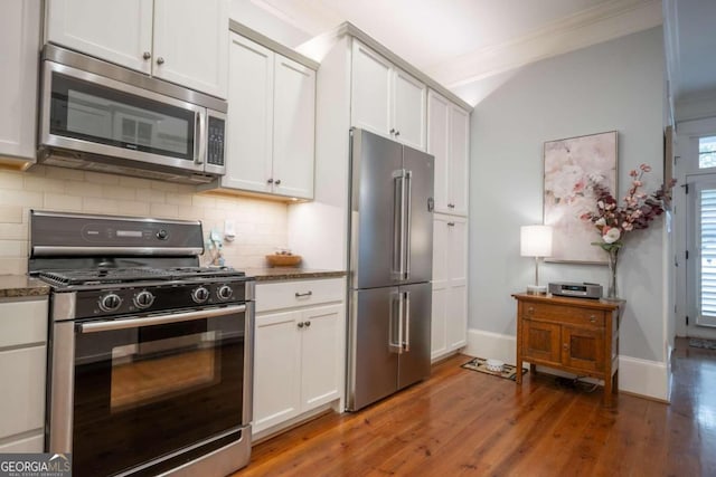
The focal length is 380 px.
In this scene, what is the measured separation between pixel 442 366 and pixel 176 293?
8.58 feet

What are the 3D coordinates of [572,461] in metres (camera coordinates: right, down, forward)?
(1.12, 1.17, 1.98)

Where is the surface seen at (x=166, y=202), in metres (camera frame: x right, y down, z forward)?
(-1.13, -0.21, 2.22)

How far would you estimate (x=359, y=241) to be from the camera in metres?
2.50

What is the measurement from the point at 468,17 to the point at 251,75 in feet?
6.80

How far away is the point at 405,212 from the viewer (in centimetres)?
279

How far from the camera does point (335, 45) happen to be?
2609 millimetres

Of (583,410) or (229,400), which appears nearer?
(229,400)

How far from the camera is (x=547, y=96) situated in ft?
11.4

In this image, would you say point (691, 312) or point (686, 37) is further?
point (691, 312)

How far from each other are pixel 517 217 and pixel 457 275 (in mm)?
800

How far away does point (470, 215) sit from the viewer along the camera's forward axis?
3.93m

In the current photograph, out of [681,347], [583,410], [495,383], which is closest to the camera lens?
[583,410]

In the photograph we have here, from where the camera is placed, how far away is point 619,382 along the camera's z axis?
2990mm

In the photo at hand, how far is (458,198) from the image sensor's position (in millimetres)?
3750

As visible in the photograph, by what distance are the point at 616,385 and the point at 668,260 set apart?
1055 millimetres

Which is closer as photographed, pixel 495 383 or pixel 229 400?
pixel 229 400

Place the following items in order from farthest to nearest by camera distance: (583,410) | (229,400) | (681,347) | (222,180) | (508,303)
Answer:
1. (681,347)
2. (508,303)
3. (583,410)
4. (222,180)
5. (229,400)

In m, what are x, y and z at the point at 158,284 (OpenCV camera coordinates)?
(-0.83, 0.19, 1.57)

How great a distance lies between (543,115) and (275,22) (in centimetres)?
248

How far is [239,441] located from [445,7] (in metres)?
3.43

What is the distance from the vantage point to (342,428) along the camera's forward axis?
90.1 inches

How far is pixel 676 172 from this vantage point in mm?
4957
